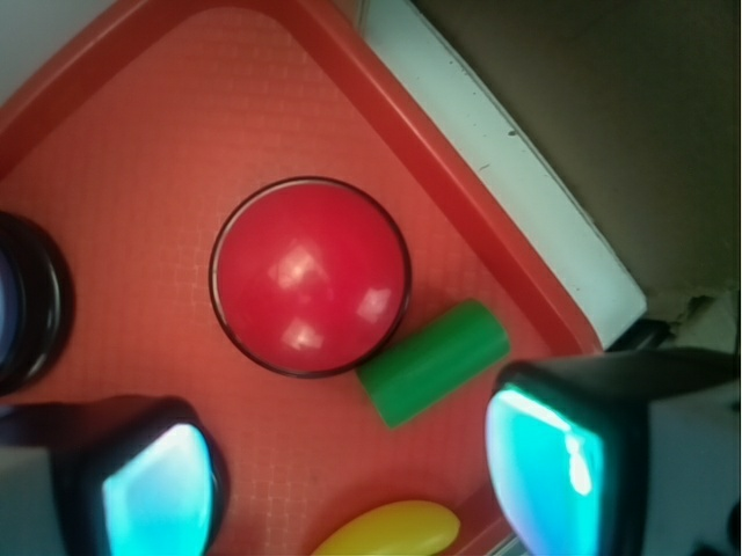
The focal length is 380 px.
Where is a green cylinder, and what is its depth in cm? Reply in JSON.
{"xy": [431, 360], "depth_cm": 16.0}
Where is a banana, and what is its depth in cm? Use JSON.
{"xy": [390, 531], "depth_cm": 16.8}
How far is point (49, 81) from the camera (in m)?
0.156
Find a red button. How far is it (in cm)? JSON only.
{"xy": [310, 276], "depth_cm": 14.2}
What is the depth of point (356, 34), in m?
0.164
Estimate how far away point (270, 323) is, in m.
0.144
